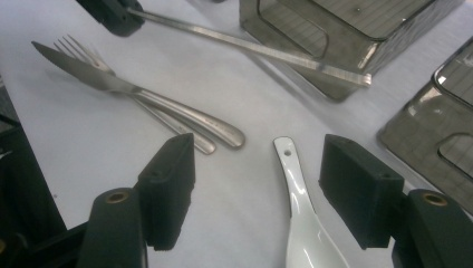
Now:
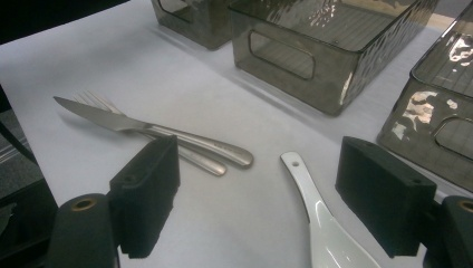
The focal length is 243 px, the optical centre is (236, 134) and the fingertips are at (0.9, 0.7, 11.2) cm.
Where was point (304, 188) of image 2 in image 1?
[291, 180]
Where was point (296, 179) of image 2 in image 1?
[285, 169]
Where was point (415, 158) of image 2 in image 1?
[412, 160]
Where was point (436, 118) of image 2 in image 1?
[447, 128]
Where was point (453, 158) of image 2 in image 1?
[449, 168]
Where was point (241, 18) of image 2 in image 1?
out of view
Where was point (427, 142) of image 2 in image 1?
[428, 147]
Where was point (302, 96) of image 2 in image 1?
[308, 74]
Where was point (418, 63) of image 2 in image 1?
[444, 64]
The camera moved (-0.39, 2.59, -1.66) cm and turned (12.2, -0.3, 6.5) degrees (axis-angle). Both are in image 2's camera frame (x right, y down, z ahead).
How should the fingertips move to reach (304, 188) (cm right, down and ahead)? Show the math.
In image 1: (291, 180)
Lens distortion: small
Corrected for the turn = (291, 180) rotated by (-12.2, 0.3, -6.5) degrees = (304, 229)
Parallax in y = 229 − 188 = 41 px
Pixels from centre = 229 − 134 = 95 px
Depth = (focal length × move down − pixels from centre × move ahead) / parallax = (243 × 2.59 − 95 × (-1.66)) / 41 = (629.37 − (-157.7)) / 41 = 787.07 / 41 = 19.2 cm
Right of the camera = (x − centre x) × depth / focal length = (304 − 236) × 19.2 / 243 = 5.4 cm
Down from the camera = (y − centre y) × depth / focal length = (188 − 134) × 19.2 / 243 = 4.3 cm
Offset = (right, down, depth) − fingertips = (5.4, 4.3, 19.2) − (0.9, 0.7, 11.2) = (4.5, 3.6, 8.0) cm
Between the fingers? no
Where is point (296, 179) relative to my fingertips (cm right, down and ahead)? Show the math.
In image 1: (285, 169)
Lens distortion: small
Corrected for the turn = (285, 169) rotated by (-12.2, 0.3, -6.5) degrees = (296, 218)
Parallax in y = 218 − 179 = 39 px
Pixels from centre = 218 − 134 = 84 px
Depth = (focal length × move down − pixels from centre × move ahead) / parallax = (243 × 2.59 − 84 × (-1.66)) / 39 = (629.37 − (-139.44)) / 39 = 768.81 / 39 = 19.7 cm
Right of the camera = (x − centre x) × depth / focal length = (296 − 236) × 19.7 / 243 = 4.9 cm
Down from the camera = (y − centre y) × depth / focal length = (179 − 134) × 19.7 / 243 = 3.6 cm
Offset = (right, down, depth) − fingertips = (4.9, 3.6, 19.7) − (0.9, 0.7, 11.2) = (4.0, 2.9, 8.5) cm
Between the fingers? no
